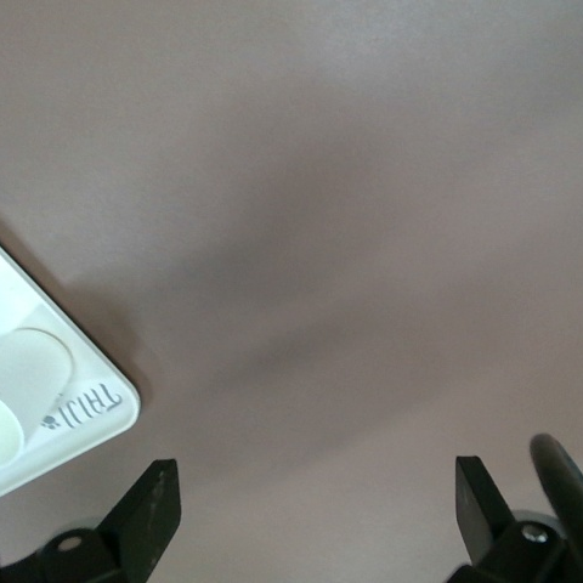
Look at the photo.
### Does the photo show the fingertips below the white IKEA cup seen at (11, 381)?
yes

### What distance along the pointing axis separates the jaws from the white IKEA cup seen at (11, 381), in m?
approximately 0.151 m

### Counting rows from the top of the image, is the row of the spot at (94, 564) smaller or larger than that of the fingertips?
larger

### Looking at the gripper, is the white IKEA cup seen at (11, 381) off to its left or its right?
left

